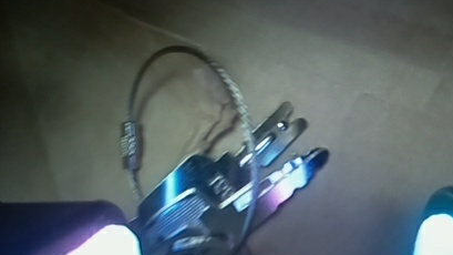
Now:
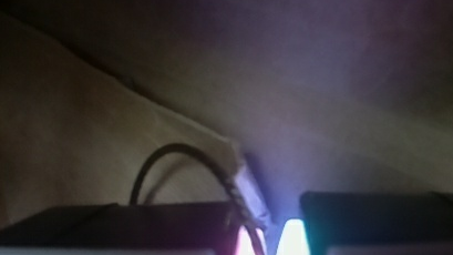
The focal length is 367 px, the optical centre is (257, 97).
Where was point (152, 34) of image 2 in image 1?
out of view
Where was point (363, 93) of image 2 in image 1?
[298, 21]
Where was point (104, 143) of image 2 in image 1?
[112, 63]
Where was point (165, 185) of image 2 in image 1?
[157, 91]
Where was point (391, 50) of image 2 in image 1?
out of view
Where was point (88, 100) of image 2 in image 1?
[99, 32]
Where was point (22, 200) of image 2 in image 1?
[48, 107]
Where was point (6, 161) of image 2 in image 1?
[34, 80]
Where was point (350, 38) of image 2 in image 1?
out of view
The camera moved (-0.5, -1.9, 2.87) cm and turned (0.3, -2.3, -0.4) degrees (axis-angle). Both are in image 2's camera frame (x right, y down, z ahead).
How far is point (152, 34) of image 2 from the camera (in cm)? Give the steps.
Same point in image 1: out of view, so can't triangulate
Estimated depth ≈ 7.5 cm
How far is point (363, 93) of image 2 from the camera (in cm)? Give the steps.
Same point in image 1: (298, 21)
Lens distortion: small
Corrected for the turn = (298, 21) rotated by (-0.3, 2.3, 0.4) degrees = (313, 23)
Parallax in y = 23 − 93 = -70 px
Pixels from centre = 23 − 97 = -74 px
Depth = (focal length × move down − pixels from centre × move ahead) / parallax = (367 × (-1.9) − (-74) × 2.87) / (-70) = (-697.3 − (-212.38)) / (-70) = -484.92 / (-70) = 6.9 cm
